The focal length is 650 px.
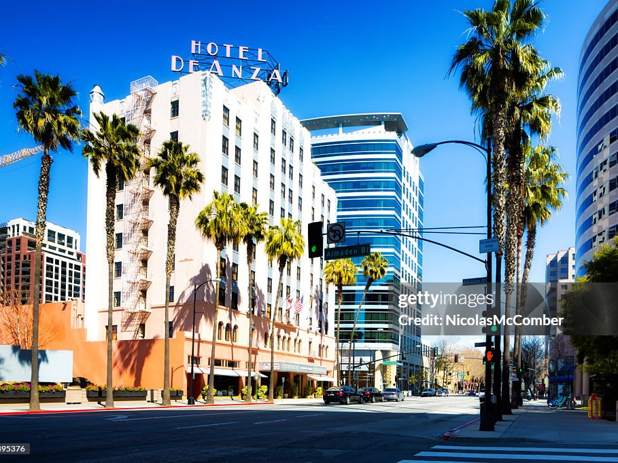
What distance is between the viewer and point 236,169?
65.7m

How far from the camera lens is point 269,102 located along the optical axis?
73650 millimetres

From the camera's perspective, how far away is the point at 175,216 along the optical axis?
4934 centimetres

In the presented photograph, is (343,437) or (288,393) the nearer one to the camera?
(343,437)

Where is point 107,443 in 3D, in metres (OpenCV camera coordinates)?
(-4.86, 5.12, 15.80)

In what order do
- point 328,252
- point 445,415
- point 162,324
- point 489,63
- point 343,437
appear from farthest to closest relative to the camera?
point 162,324 > point 445,415 > point 489,63 > point 328,252 > point 343,437

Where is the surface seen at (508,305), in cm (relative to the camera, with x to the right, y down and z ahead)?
(1092, 408, 3560)

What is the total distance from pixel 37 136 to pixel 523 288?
33.9 m

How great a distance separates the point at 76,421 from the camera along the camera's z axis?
79.5 feet

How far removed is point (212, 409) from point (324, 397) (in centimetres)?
1953

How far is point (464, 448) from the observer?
17.7m

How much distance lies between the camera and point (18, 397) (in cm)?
3657

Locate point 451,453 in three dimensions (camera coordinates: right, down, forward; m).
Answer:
(3.56, 5.56, 16.27)

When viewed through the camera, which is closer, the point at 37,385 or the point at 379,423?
the point at 379,423

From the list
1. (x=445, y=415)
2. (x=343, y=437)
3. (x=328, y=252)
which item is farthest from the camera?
(x=445, y=415)

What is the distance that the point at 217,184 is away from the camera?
61000 mm

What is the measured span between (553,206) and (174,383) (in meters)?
34.3

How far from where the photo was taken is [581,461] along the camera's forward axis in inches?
578

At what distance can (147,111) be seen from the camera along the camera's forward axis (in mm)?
63906

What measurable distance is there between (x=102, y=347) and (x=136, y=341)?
14.8 ft

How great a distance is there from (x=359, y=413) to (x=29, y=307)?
52.8 m

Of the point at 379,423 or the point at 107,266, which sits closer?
the point at 379,423

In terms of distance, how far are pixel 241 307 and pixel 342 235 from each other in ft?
139
